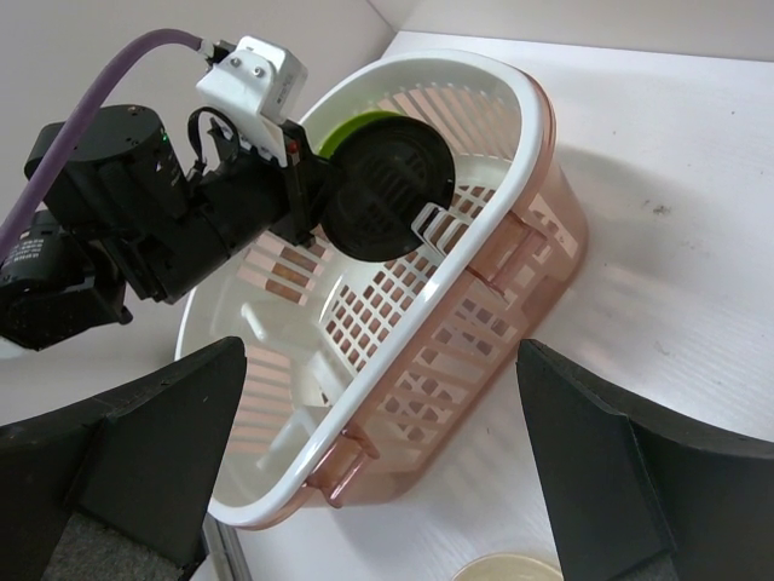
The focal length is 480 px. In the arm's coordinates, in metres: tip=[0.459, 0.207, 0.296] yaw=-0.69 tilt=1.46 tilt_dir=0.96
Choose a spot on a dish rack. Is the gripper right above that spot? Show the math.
Dish rack: at (399, 366)
Spot straight below the gripper: (630, 478)
Error right in the picture ≈ -0.090 m
Error up in the picture ≈ 0.058 m
Picture right, in the arm's axes = (cos(yaw), sin(yaw)) = (cos(-0.69), sin(-0.69)) = (0.771, -0.637)
Picture up, in the arm's axes = (-sin(yaw), cos(yaw)) = (0.637, 0.771)
Move = error right * picture right + error up * picture up = -0.090 * (0.771, -0.637) + 0.058 * (0.637, 0.771) = (-0.032, 0.102) m
Goal = tip + move = (0.459, 0.207) + (-0.032, 0.102) = (0.427, 0.309) m
Length of the move = sqrt((-0.032)^2 + 0.102^2) = 0.107 m
Lined up (within 0.02 m)? 0.107 >= 0.02, so no
